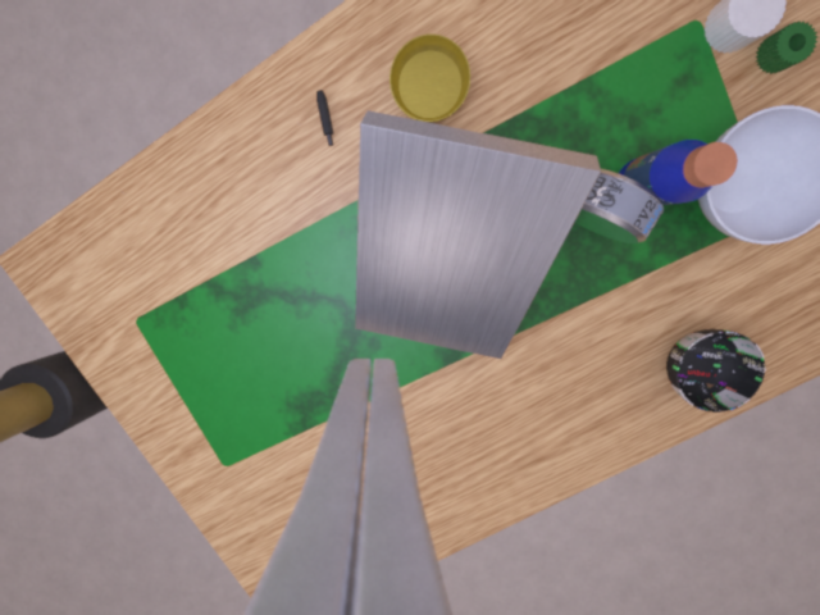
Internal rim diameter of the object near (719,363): 7.8 centimeters
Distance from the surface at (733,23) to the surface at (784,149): 12.0 centimeters
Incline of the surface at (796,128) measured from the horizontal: 66 degrees
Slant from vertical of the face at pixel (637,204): 80 degrees
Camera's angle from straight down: 11 degrees
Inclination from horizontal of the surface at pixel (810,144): 65 degrees
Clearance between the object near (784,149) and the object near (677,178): 0.5 centimeters
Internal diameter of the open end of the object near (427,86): 7.3 centimeters
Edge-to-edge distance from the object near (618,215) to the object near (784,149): 4.0 centimeters
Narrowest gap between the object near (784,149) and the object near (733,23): 6.5 centimeters
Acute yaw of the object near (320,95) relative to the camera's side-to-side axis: 80 degrees
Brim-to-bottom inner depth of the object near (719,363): 3.7 centimeters
